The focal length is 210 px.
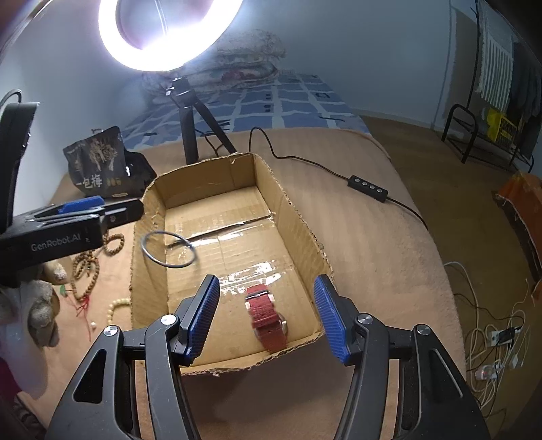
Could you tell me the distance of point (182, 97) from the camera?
0.253 m

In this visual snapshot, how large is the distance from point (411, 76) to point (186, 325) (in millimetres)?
1913

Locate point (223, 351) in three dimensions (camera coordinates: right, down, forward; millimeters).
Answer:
(-42, 121, 171)

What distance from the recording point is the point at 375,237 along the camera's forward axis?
254mm

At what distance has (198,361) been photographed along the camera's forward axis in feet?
0.536

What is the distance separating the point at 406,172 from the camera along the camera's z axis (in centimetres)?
88.1

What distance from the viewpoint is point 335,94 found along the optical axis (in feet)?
2.526

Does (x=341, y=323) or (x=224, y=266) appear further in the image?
(x=224, y=266)

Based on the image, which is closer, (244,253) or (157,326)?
(157,326)

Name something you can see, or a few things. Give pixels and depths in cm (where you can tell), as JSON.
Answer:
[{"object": "open cardboard box", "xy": [290, 210], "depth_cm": 22.2}, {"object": "thin blue bangle", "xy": [168, 249]}, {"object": "red fabric watch", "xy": [267, 320], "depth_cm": 14.0}]

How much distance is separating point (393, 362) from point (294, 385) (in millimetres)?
106

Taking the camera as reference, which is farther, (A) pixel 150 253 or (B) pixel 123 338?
(A) pixel 150 253

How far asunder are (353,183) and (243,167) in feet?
0.580

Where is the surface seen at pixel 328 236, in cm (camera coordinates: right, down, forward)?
(7.9, 1.5, 26.1)

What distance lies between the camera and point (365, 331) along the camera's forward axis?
0.067m

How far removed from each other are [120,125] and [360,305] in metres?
1.121

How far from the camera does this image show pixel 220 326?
188 mm

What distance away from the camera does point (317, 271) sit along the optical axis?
18.5 cm
